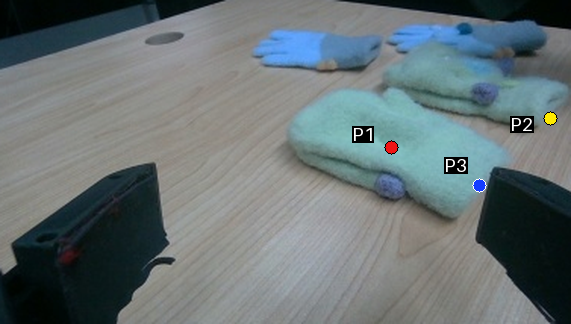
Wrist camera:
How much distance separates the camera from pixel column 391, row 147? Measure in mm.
179
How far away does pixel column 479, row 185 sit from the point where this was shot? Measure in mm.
156
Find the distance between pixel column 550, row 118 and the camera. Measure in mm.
223
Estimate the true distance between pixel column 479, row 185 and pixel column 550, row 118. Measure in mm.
119
